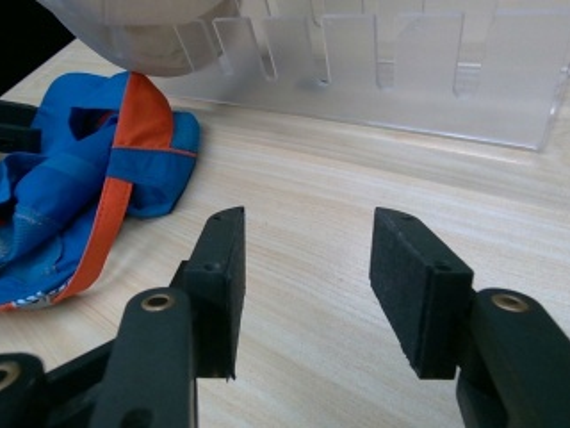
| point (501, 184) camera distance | 7.1 in. |
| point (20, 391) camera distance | 2.0 in. |
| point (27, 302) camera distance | 8.2 in. |
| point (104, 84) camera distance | 12.0 in. |
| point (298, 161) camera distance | 9.1 in. |
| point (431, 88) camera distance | 7.5 in. |
